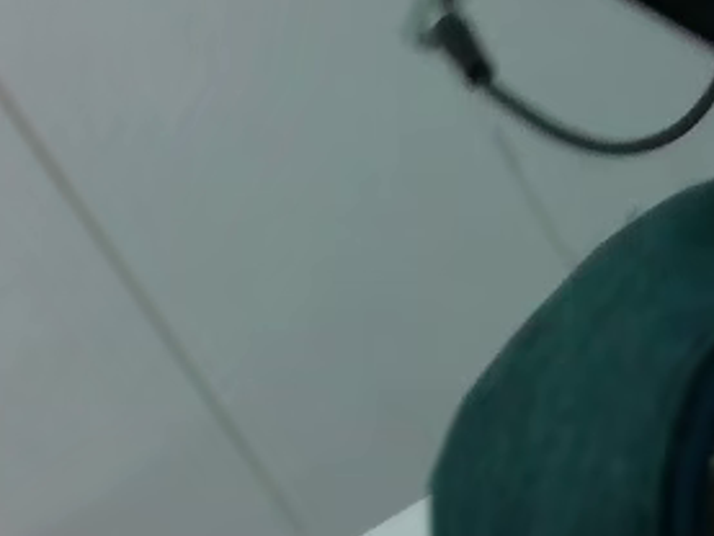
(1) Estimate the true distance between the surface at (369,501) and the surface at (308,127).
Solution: 37.9 centimetres
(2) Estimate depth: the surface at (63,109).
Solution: 143.2 centimetres
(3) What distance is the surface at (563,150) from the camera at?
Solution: 142.6 centimetres
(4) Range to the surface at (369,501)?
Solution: 154.1 centimetres
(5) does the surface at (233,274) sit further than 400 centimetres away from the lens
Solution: no
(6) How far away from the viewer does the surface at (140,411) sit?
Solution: 151.7 centimetres
